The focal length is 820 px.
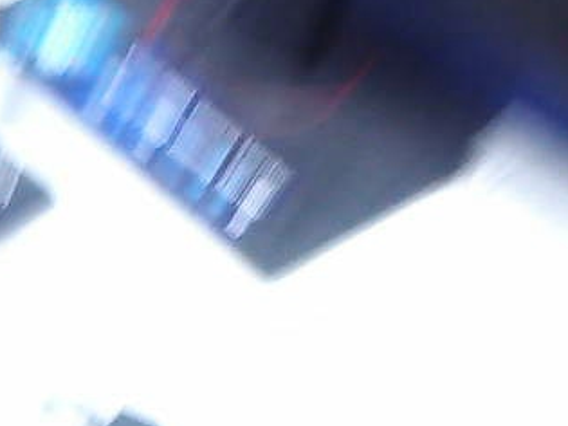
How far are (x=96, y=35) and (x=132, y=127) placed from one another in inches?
2.68

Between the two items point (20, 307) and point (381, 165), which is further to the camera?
point (381, 165)

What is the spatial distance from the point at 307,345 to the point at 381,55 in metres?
0.20

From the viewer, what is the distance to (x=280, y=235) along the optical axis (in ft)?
1.26

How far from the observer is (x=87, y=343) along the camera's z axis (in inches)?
13.32

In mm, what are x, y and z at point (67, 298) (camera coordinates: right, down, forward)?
(-93, 37, 350)

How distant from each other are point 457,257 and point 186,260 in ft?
0.44

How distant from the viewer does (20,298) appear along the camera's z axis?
1.136 ft

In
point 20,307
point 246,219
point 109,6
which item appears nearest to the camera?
point 20,307

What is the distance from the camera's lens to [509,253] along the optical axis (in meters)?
0.41

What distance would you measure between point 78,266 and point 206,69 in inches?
5.36

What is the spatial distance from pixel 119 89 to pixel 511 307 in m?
0.22

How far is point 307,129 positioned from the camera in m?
0.43

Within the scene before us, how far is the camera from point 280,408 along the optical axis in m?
0.32

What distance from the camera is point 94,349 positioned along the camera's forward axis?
0.34 meters

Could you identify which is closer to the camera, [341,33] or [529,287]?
[529,287]

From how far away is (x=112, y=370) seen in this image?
33.3 centimetres

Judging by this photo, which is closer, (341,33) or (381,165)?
(381,165)

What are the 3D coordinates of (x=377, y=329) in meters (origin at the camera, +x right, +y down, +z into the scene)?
(0.042, 0.052, 0.369)

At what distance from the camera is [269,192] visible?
39.8cm

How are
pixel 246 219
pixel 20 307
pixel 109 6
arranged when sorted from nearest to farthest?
pixel 20 307
pixel 246 219
pixel 109 6

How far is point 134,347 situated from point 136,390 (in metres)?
0.02

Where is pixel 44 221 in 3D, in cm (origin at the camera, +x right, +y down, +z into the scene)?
(-10.9, 0.4, 37.3)
